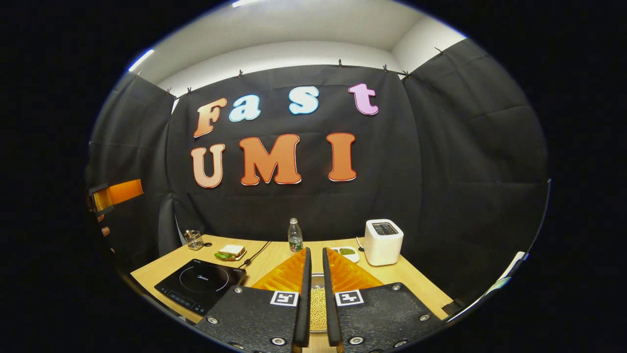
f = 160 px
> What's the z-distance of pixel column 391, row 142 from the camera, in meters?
Approx. 0.839 m.
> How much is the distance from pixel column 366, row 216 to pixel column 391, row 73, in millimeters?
Approx. 1288 mm.
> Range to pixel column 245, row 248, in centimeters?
Approx. 66.1 cm.
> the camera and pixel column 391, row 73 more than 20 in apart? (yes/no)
Yes.
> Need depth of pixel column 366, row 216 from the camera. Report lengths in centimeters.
Approx. 84.5 cm.
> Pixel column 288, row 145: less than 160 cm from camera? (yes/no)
Yes.
